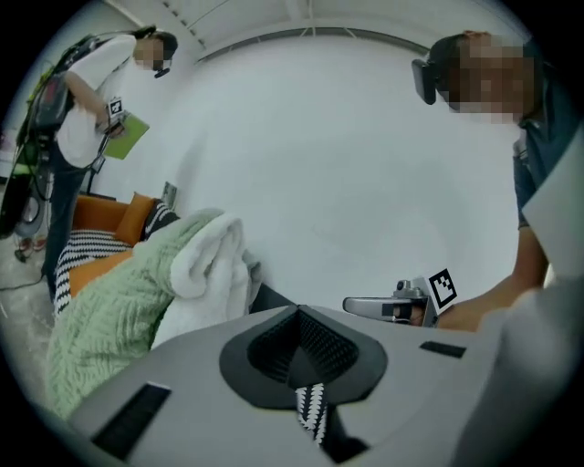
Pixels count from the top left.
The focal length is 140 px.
pixel [287, 140] distance from lens (cm)	54.3
farther of pixel [195, 205] and pixel [300, 114]	pixel [195, 205]
pixel [375, 290] camera range (cm)	43.1
pixel [401, 314] or pixel [273, 135] in front	pixel [401, 314]
depth to pixel [307, 269] (cm)	49.8
dist pixel [287, 140] to pixel [307, 269] (cm)	56.3
